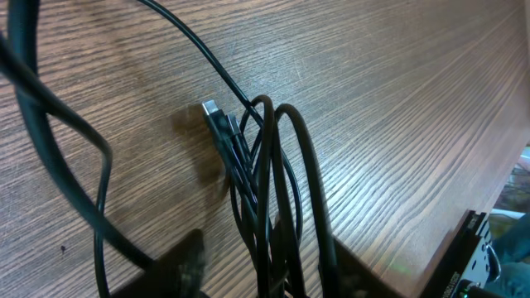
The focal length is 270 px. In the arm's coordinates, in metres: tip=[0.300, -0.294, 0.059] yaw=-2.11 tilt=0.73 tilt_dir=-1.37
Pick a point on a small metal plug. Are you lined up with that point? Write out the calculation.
Small metal plug: at (211, 109)
Where the gripper would land if lowered straight down: (194, 208)
Gap right in the picture ~ 0.008 m
Gap up in the picture ~ 0.057 m
Picture right, in the arm's axes = (cos(yaw), sin(yaw)) = (cos(-2.11), sin(-2.11)) = (-0.513, -0.858)
Picture up, in the arm's axes = (-sin(yaw), cos(yaw)) = (0.858, -0.513)
Move = gap right * picture right + gap up * picture up = 0.008 * (-0.513, -0.858) + 0.057 * (0.858, -0.513) = (0.045, -0.036) m
Target = tip + move = (0.300, -0.294) + (0.045, -0.036) = (0.345, -0.330) m
Distance to move = sqrt(0.045**2 + (-0.036)**2) = 0.058 m
Lined up (within 0.02 m)? 0.058 >= 0.02, so no
